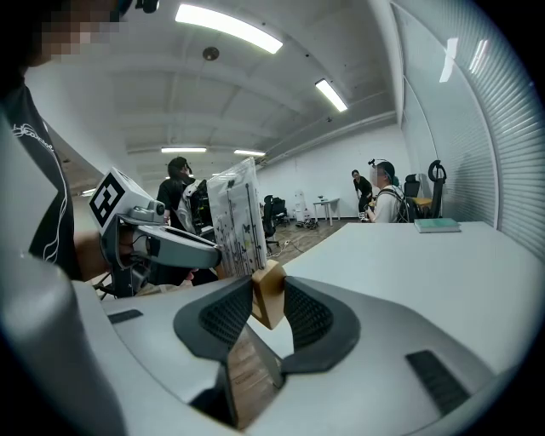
depth reading for the spot at (333,164) (meters):
4.08
depth reading for the spot at (258,279) (meters):
0.10
depth reading for the spot at (358,257) (meters):
0.44
depth reading for the spot at (361,148) (meters):
3.26
